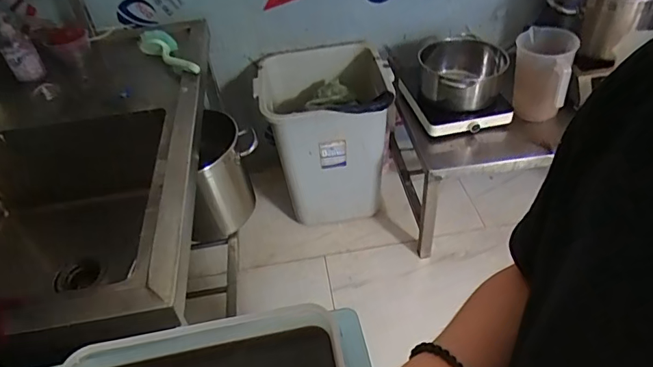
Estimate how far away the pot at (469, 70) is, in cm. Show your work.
Edges: (418, 61), (511, 61)
Real size ≈ 31.1 cm
Size in the image = 511 - 418 = 93 px
Focal length ≈ 470 px
Distance = focal length · real size / size in the image = 470 · 31.1 / 93 = 157.2 cm
